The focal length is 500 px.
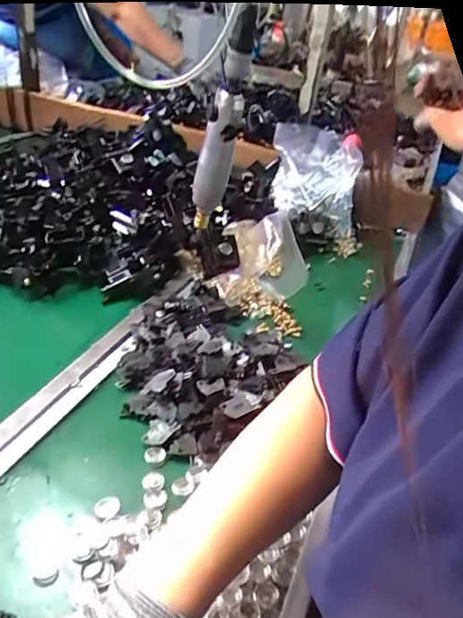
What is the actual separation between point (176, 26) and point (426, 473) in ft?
5.76

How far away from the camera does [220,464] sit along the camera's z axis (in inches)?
14.17

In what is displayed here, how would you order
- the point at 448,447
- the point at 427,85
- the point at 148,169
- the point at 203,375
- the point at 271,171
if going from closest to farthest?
the point at 448,447 < the point at 203,375 < the point at 148,169 < the point at 271,171 < the point at 427,85

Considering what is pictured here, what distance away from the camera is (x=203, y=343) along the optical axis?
0.57 meters

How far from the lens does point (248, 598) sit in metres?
0.36

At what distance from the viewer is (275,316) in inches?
26.90

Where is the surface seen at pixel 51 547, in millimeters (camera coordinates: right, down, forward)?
(-136, 179, 373)

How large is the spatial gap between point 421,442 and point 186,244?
57.4cm

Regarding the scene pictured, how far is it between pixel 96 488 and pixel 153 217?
0.45 meters

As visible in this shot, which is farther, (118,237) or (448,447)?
(118,237)

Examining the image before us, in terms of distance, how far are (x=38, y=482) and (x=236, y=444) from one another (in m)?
0.18

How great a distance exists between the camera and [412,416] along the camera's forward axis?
9.99 inches

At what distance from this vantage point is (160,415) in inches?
19.23

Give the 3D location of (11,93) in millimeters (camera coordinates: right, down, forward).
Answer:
(-525, -514, 1186)

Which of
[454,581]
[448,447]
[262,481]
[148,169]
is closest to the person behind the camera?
[454,581]

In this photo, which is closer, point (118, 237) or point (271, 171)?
point (118, 237)

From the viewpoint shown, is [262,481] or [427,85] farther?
[427,85]

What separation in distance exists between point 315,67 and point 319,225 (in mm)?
299

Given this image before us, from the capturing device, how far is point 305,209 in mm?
869

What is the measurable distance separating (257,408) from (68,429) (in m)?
0.18

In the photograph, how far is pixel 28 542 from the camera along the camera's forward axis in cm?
37.3

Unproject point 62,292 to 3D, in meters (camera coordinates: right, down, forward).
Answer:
(-0.223, -0.022, 0.655)

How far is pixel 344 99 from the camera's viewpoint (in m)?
1.72
